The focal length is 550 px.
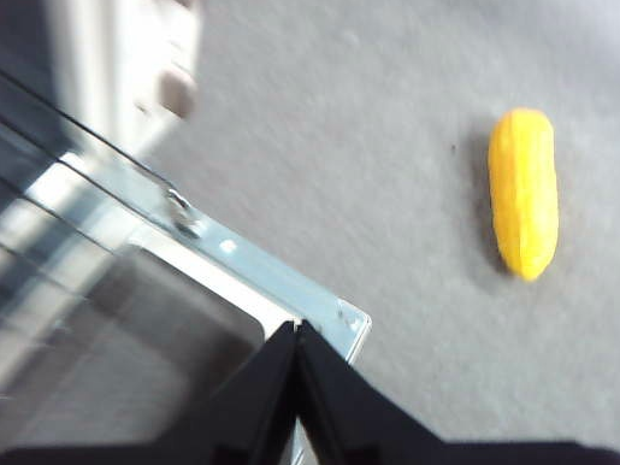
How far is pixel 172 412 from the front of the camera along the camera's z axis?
287 millimetres

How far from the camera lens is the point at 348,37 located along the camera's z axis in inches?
17.80

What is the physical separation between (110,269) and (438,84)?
0.304 metres

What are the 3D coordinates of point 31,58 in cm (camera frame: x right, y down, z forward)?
(-12.3, -7.7, 24.0)

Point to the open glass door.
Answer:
(202,337)

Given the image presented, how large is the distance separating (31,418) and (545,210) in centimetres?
33.4

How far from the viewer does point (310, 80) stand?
0.419 meters

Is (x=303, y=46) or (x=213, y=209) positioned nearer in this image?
(x=213, y=209)

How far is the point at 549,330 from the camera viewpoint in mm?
383

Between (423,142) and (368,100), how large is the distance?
5.4 cm

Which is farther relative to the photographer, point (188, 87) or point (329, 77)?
point (329, 77)

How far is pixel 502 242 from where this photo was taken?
384 mm

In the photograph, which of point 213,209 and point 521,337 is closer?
point 213,209

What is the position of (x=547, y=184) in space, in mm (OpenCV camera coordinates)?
(165, -33, 386)

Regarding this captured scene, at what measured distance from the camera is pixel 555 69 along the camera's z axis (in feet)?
1.689

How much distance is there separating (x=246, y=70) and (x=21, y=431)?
275mm

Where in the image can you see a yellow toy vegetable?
(524, 192)

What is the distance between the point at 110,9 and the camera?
0.661 ft

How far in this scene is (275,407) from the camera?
3.64 inches
